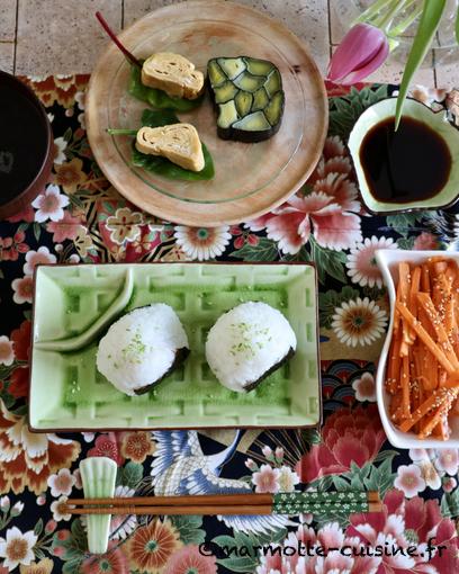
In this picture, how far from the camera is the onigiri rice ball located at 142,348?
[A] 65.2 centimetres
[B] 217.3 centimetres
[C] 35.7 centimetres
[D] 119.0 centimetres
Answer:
A
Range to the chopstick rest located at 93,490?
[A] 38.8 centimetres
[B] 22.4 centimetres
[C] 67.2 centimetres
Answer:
C
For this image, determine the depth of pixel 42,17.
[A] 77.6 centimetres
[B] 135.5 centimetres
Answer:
A
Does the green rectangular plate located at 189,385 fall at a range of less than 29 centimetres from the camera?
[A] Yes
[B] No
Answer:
B
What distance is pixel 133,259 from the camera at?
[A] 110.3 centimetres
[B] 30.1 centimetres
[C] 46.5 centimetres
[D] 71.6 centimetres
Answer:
D
